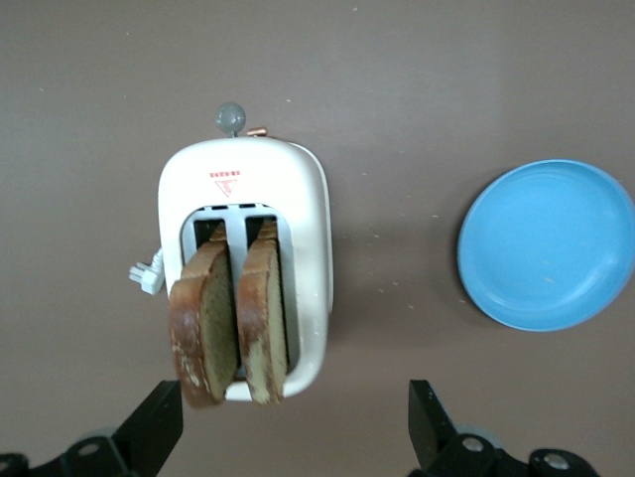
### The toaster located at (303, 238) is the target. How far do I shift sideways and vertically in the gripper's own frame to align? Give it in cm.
0.4 to the left and 5.3 up

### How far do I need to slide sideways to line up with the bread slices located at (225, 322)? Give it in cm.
6.4 to the left

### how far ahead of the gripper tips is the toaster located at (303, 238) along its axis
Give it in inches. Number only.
5.7

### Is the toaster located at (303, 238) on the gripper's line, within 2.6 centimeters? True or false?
False

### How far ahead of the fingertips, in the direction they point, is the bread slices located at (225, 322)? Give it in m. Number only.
0.135

